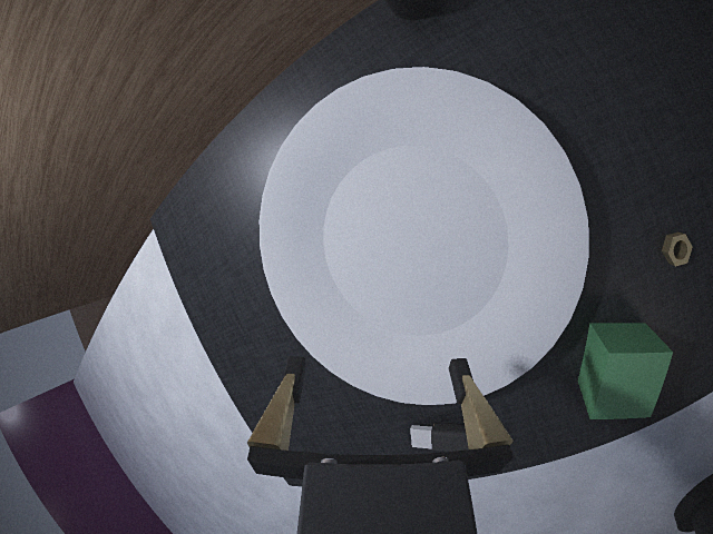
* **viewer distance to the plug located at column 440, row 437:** 9 inches
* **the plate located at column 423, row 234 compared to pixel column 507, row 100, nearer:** Pixel column 507, row 100
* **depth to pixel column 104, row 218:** 29 inches
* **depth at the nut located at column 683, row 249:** 5 inches
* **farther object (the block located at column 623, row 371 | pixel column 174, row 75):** Pixel column 174, row 75
